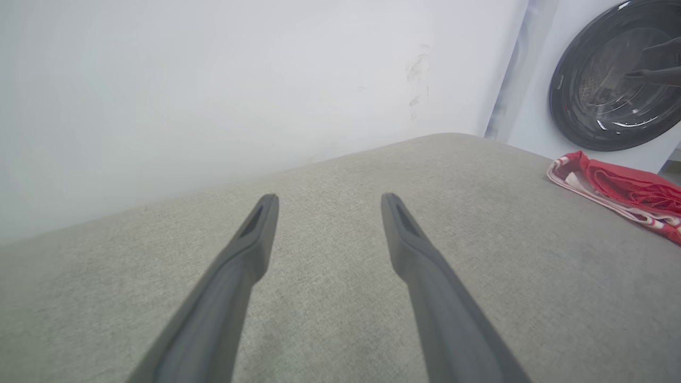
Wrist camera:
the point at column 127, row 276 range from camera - 19.0 centimeters
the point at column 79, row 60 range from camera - 32.5 centimeters
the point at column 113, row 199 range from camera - 41.4 centimeters
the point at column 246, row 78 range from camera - 46.0 centimeters
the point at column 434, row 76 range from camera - 75.3 centimeters
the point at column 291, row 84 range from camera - 51.4 centimeters
